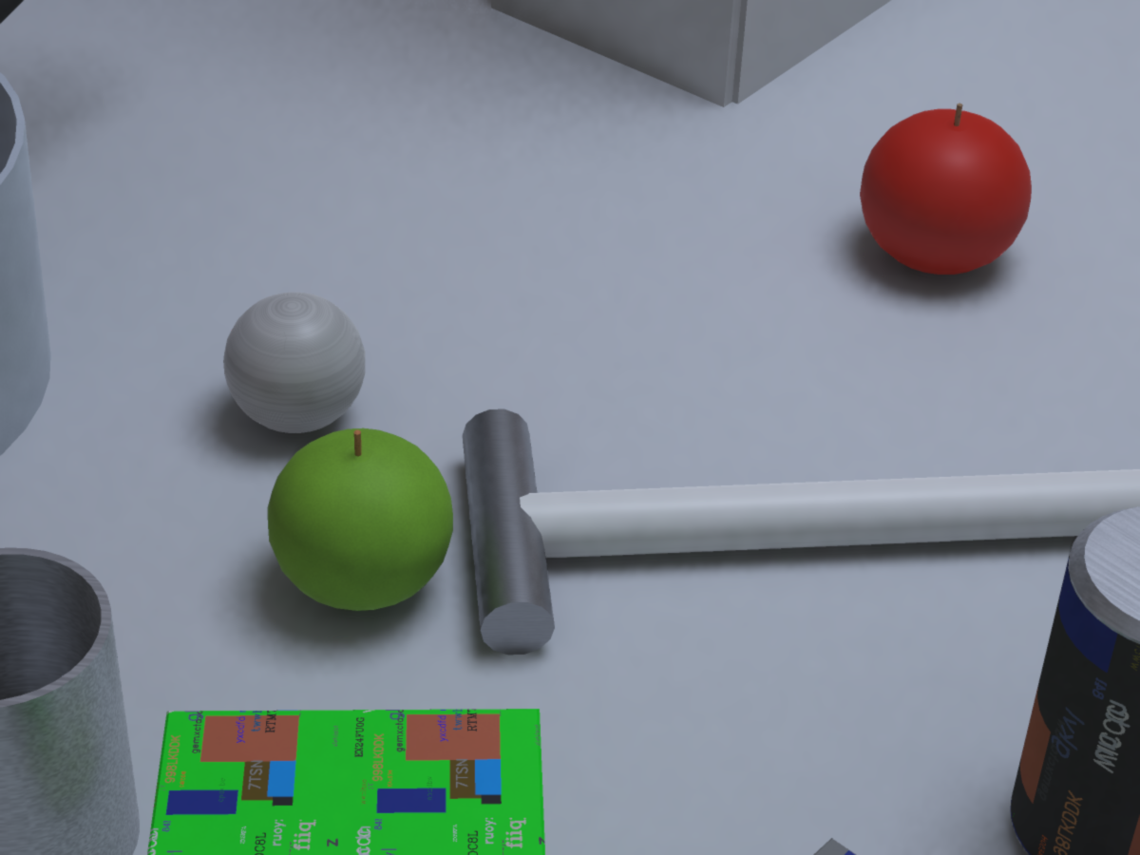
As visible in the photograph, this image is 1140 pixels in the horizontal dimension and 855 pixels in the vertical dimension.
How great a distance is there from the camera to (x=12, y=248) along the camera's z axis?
33.53 inches

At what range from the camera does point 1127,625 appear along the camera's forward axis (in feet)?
2.161

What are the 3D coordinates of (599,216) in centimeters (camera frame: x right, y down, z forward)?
(1.4, -9.8, 103.1)

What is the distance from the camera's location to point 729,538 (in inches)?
33.10

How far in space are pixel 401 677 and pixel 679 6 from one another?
1.433ft

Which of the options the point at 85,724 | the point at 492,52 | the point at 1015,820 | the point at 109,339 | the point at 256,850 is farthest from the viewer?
the point at 492,52

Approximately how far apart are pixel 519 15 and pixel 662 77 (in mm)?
95

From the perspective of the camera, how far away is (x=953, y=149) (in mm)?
960

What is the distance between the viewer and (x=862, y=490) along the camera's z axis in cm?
84.7

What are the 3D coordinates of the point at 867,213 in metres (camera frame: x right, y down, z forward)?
(0.132, -0.095, 0.986)

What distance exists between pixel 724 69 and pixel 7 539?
44.2 cm

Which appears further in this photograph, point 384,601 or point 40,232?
point 40,232

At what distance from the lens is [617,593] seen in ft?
2.742

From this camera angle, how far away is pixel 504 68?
1.132 metres

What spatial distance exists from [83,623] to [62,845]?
7.0cm

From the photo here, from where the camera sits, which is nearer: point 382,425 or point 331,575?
point 331,575

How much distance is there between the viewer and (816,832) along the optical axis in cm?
74.9
